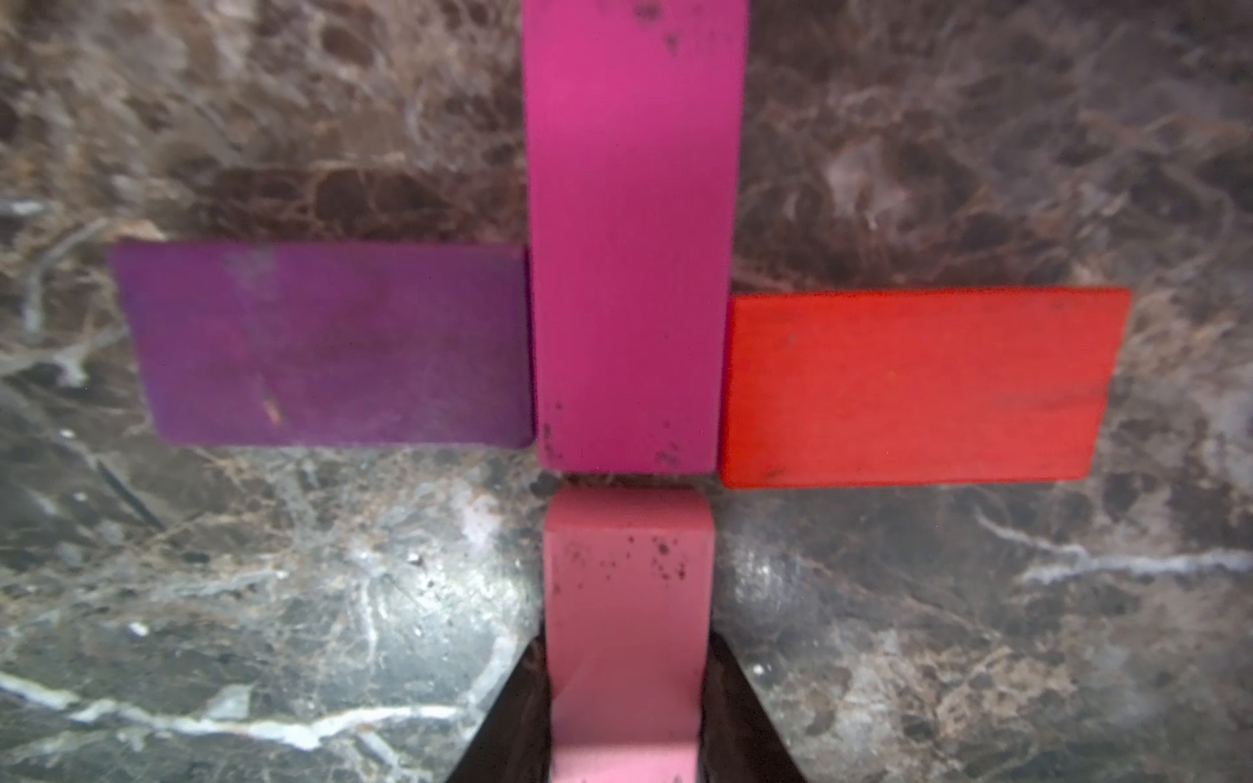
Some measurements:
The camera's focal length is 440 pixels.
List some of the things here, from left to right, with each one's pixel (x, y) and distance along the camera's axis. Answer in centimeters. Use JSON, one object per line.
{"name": "purple block", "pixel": [339, 344], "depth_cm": 6.5}
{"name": "red block", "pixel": [996, 385], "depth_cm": 6.7}

